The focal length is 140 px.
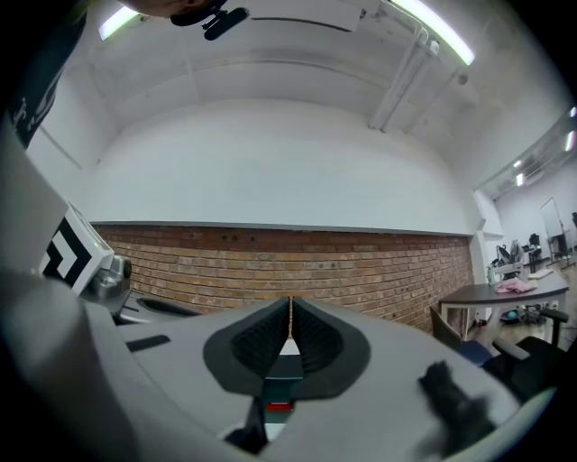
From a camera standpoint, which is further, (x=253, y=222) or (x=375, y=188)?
(x=375, y=188)

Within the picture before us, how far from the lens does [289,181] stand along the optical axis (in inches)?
34.91

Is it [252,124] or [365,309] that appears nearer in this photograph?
[365,309]

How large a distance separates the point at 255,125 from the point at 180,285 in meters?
1.452

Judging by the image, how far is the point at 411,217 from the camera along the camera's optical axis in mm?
931

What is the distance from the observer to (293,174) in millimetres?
911

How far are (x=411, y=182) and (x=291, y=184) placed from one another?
1272mm

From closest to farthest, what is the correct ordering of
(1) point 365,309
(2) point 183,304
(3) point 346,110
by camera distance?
(2) point 183,304, (1) point 365,309, (3) point 346,110

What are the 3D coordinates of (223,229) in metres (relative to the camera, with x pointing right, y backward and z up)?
(-0.458, -0.873, 0.009)

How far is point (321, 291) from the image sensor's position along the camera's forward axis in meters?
0.812

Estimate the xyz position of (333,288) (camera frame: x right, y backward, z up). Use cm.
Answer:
(27.8, -82.6, -37.3)

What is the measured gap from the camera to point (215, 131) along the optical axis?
40.21 inches

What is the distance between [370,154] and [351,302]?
132.0 centimetres

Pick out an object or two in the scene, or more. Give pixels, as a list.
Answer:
- box (287,373)

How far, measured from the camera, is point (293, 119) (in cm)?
117.1

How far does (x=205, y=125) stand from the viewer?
104.7cm

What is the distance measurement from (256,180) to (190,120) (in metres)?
1.305

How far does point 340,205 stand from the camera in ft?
2.857
